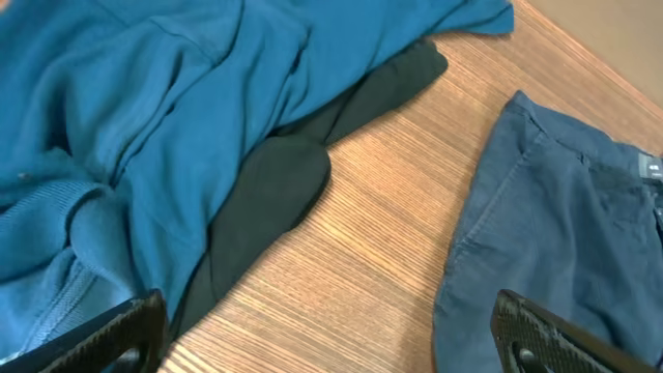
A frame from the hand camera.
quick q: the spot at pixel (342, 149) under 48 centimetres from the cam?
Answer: Yes.
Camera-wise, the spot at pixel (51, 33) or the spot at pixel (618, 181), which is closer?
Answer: The spot at pixel (51, 33).
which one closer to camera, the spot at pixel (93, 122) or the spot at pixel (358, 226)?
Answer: The spot at pixel (93, 122).
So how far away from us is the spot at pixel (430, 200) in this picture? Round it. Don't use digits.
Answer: Thirty-one centimetres.
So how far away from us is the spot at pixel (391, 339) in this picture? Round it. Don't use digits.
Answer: Twenty-seven centimetres.
